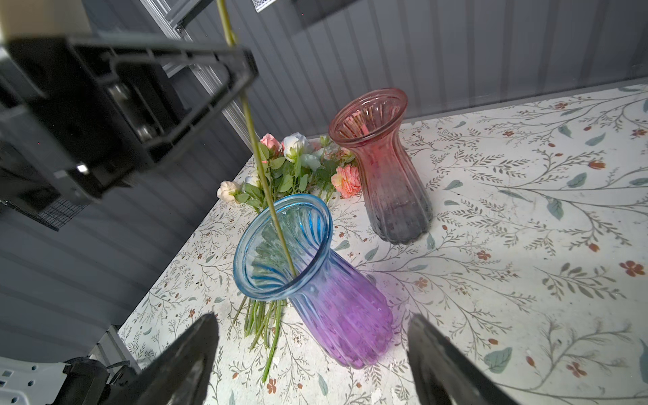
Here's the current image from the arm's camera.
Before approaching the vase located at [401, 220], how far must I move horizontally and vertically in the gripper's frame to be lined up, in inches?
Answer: Right: 5.4 in / down: 3.7 in.
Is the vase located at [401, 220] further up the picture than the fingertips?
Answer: Yes.
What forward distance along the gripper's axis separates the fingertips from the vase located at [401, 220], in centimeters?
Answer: 22.5 cm.
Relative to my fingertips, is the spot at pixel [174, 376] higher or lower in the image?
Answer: Lower.
